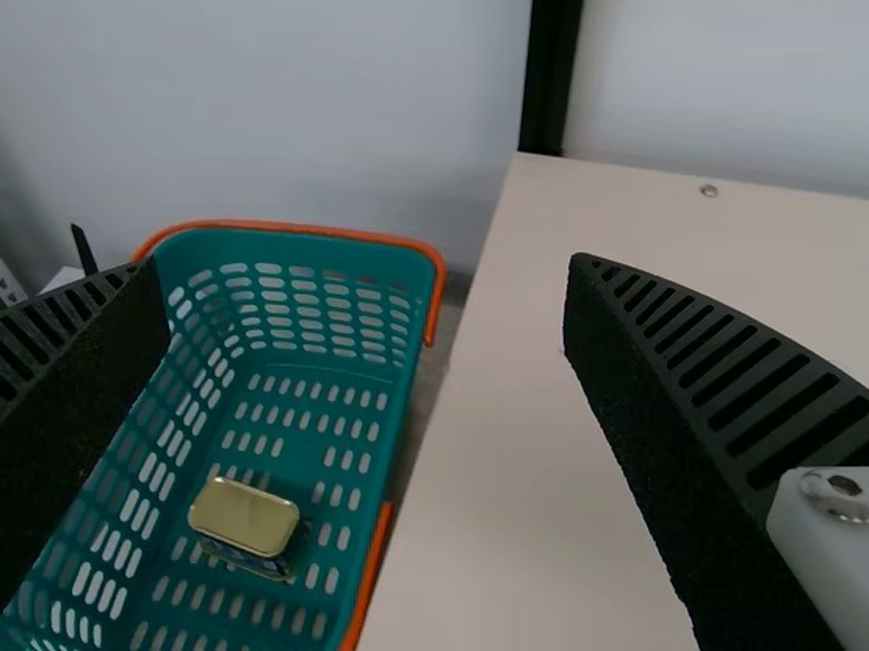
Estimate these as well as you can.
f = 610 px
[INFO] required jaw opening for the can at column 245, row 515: 63 millimeters
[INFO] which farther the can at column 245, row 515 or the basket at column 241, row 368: the basket
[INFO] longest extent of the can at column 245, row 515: 90 millimeters
